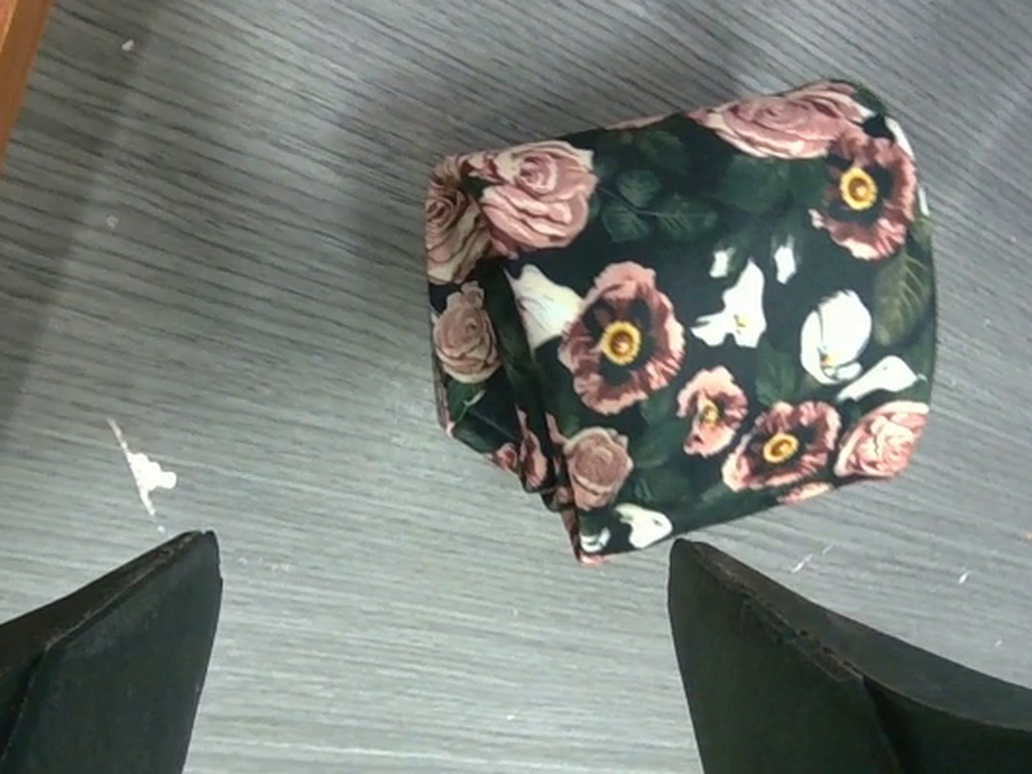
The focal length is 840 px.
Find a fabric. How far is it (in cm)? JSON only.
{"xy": [680, 260], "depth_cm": 13.4}
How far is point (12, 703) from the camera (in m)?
0.080
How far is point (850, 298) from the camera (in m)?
0.141
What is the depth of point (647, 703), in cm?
26.5
